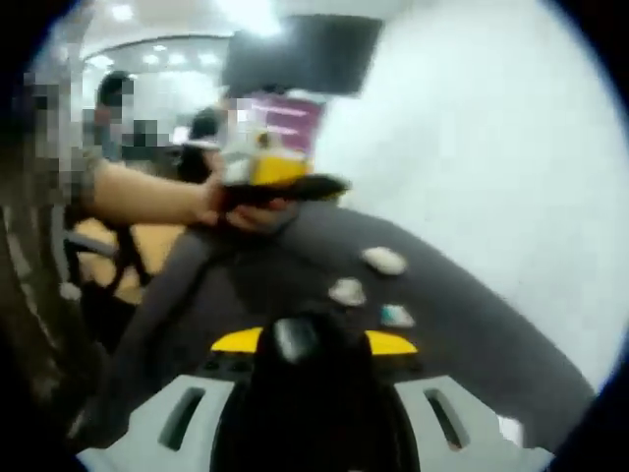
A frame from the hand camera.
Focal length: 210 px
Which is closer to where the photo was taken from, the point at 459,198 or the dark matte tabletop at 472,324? The dark matte tabletop at 472,324
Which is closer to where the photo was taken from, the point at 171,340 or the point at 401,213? The point at 171,340
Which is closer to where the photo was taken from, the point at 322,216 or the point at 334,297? The point at 334,297
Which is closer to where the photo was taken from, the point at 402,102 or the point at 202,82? The point at 402,102
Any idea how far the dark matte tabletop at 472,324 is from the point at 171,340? About 354 millimeters
